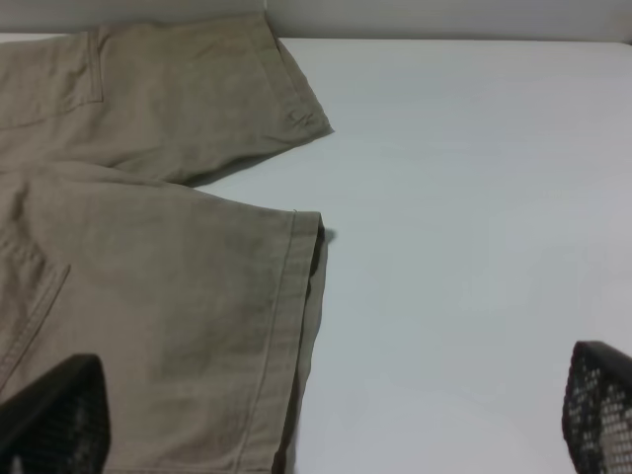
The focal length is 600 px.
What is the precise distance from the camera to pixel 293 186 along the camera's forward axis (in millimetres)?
519

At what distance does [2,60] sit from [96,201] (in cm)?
26.2

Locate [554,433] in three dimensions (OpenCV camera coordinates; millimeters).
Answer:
(145, 120, 373)

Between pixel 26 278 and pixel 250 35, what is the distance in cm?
34.5

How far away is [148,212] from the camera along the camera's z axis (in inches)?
17.49

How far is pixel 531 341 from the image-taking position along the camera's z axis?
16.40 inches

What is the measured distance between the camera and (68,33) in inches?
26.75

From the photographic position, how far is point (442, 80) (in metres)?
0.61

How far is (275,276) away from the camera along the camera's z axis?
0.43m

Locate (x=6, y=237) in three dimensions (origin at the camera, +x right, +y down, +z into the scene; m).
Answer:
(-0.232, 0.000, 0.452)

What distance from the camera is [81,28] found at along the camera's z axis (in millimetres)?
678

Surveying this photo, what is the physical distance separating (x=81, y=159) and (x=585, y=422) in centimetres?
47.3

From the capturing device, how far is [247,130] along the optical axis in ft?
1.80

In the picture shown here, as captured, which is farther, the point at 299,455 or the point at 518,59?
the point at 518,59

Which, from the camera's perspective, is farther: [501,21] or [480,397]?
[501,21]

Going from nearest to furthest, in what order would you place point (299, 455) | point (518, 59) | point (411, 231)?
point (299, 455)
point (411, 231)
point (518, 59)

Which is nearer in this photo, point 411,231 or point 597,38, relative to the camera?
point 411,231

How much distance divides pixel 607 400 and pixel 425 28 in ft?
2.04

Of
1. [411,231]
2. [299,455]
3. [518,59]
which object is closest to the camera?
[299,455]

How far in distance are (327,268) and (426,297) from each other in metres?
0.08

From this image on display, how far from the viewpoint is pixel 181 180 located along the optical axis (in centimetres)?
49.8

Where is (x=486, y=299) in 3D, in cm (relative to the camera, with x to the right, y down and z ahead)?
(12.2, 4.5, 43.9)

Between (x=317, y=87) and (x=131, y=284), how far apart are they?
293mm
